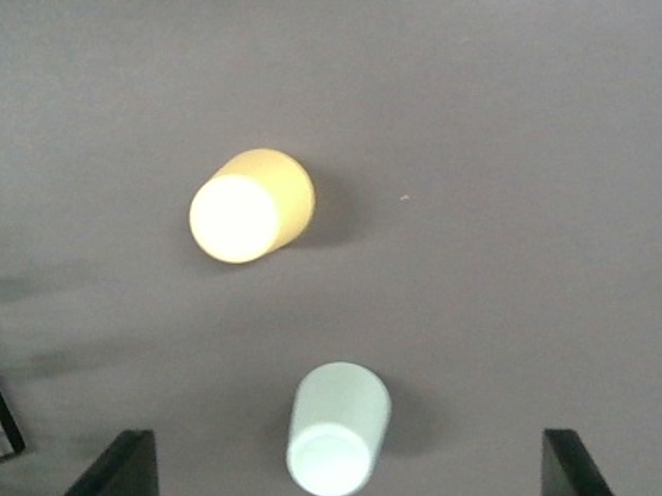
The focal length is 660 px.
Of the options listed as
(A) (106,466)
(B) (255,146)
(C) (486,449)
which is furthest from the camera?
(C) (486,449)

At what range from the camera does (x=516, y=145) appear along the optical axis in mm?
473

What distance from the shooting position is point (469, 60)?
0.463 metres

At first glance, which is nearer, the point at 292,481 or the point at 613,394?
the point at 613,394

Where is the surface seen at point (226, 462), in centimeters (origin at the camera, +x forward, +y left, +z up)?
(55.9, 8.5, -17.8)

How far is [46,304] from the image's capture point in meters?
0.542

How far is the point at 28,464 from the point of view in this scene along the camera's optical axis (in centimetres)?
57.8

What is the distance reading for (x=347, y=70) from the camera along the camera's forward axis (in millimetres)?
474

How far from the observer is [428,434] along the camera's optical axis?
1.754ft

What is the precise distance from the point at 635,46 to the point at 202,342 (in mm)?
396

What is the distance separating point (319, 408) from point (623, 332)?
0.241 metres

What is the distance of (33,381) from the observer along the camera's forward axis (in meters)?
0.559

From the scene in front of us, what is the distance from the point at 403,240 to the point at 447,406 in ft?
0.465

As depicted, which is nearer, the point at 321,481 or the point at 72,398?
the point at 321,481

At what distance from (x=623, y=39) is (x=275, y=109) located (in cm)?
25.6

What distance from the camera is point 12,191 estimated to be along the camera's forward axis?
20.57 inches

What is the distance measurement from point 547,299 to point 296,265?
0.196m

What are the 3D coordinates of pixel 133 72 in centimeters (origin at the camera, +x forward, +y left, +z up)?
(49.1, 14.5, 13.0)

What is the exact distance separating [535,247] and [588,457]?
14.66 inches

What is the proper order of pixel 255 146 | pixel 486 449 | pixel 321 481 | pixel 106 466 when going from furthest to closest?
pixel 486 449 → pixel 255 146 → pixel 321 481 → pixel 106 466

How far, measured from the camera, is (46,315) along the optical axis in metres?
0.544

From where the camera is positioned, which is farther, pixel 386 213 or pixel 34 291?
pixel 34 291

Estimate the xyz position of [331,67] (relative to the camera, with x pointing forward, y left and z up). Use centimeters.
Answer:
(47.4, -0.1, 13.2)
